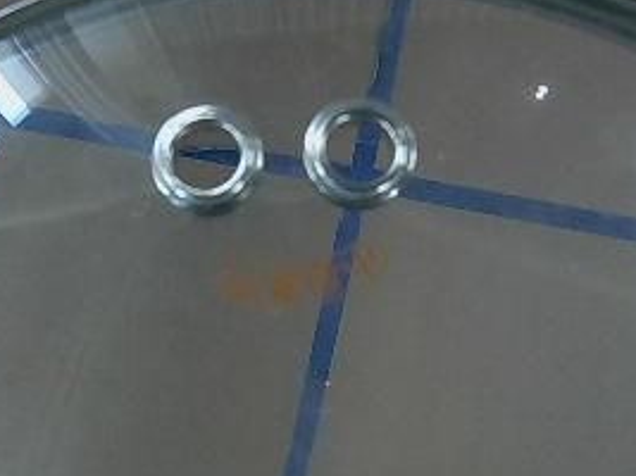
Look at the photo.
Between the surface at column 394, row 362 and the surface at column 322, row 343, what's the distance in millimeters? Answer: My estimate is 33 millimetres.
I need to know which of the surface at column 584, row 22 and the surface at column 394, row 362 is farther from the camera. Answer: My answer is the surface at column 394, row 362.
How far is the surface at column 503, row 362 away from the surface at column 296, row 443 in millimeters? Answer: Roughly 98 millimetres in a straight line.
